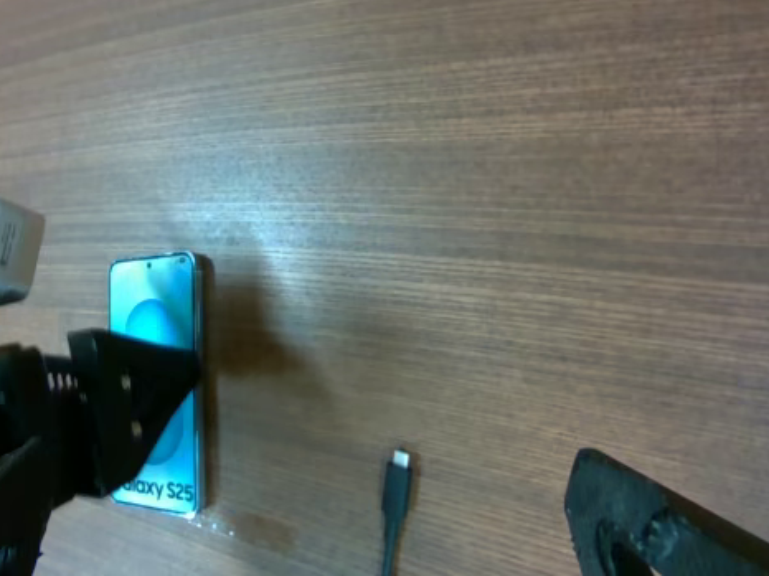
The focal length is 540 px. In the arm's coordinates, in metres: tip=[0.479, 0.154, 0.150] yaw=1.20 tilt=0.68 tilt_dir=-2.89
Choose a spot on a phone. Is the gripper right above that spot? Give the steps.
Phone: pixel (155, 281)
Where the gripper would land: (461, 391)
Gap right in the picture ≈ -0.172 m
Gap up in the picture ≈ 0.054 m
Picture right, in the arm's axes = (cos(yaw), sin(yaw)) = (cos(1.20), sin(1.20)) = (0.362, 0.932)
Picture up, in the arm's axes = (-sin(yaw), cos(yaw)) = (-0.932, 0.362)
Move = gap right × picture right + gap up × picture up = -0.172 × (0.362, 0.932) + 0.054 × (-0.932, 0.362) = (-0.113, -0.141) m
New position = tip + move = (0.479, 0.154) + (-0.113, -0.141) = (0.366, 0.013) m
Length of the move = √((-0.113)² + (-0.141)²) = 0.181 m
Lined up (within 0.02 m)? 0.181 ≥ 0.02, so no
